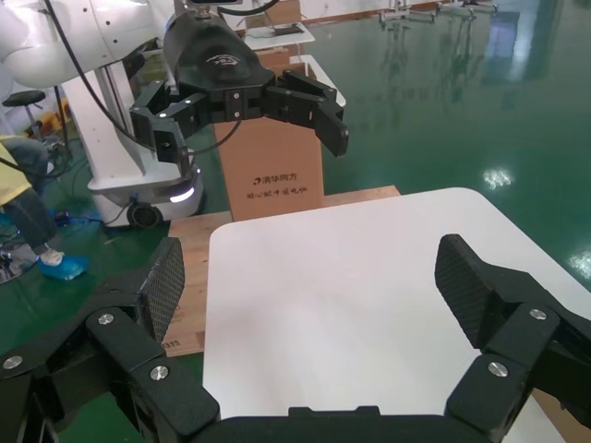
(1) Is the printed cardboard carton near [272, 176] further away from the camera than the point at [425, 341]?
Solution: yes
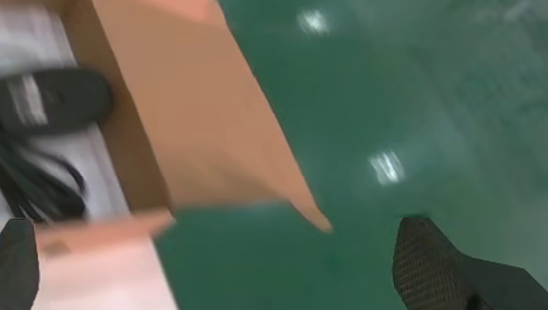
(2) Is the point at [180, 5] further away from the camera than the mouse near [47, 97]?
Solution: yes
